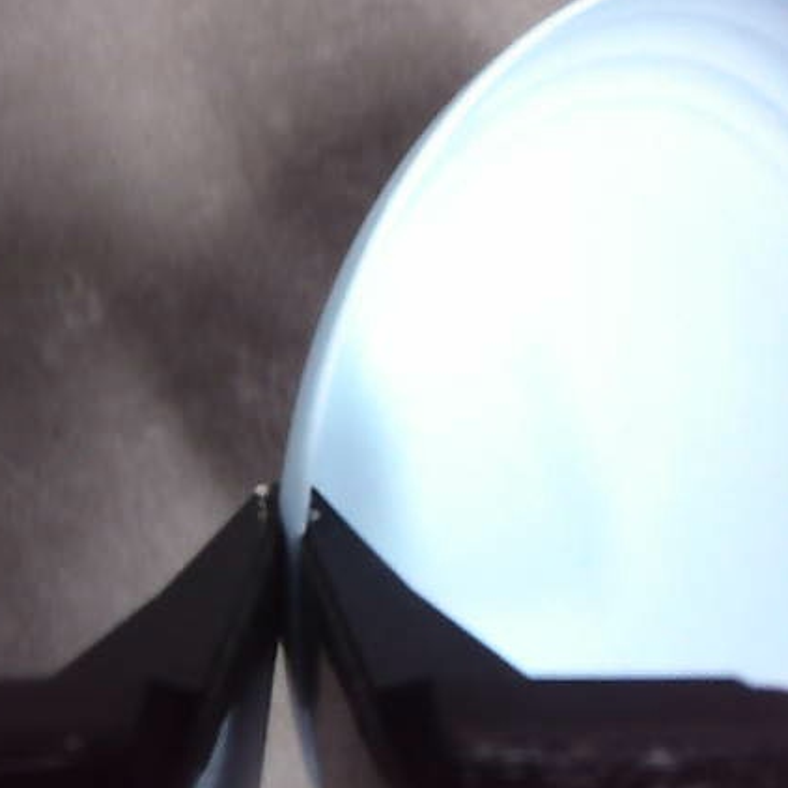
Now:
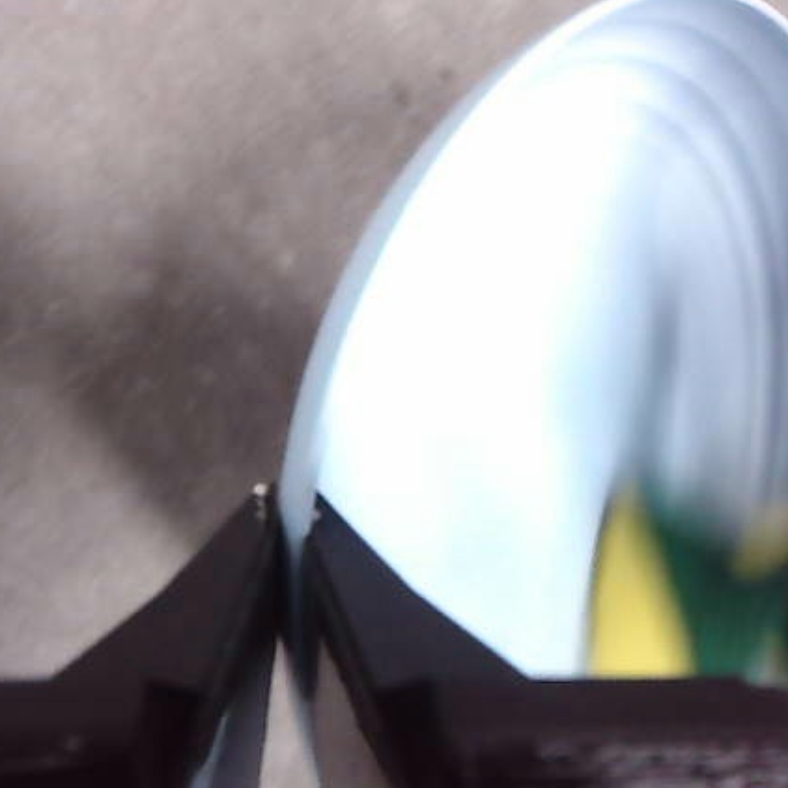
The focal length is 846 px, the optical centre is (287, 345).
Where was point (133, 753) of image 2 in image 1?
on the gripper
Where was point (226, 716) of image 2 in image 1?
on the gripper
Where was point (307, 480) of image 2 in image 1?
moved
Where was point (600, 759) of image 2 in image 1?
on the gripper
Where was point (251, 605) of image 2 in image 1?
on the gripper
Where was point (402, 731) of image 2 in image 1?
on the gripper
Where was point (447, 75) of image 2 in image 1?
out of view
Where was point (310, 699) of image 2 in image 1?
on the gripper
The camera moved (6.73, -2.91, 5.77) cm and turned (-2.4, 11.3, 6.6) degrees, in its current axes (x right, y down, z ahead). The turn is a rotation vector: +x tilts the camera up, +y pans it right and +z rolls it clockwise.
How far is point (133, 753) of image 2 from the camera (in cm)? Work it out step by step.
In image 1: it moves with the camera, so can't triangulate
Depth by eye: about 5.2 cm
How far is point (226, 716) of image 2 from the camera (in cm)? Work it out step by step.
In image 1: it moves with the camera, so can't triangulate
Depth by eye: about 8.5 cm
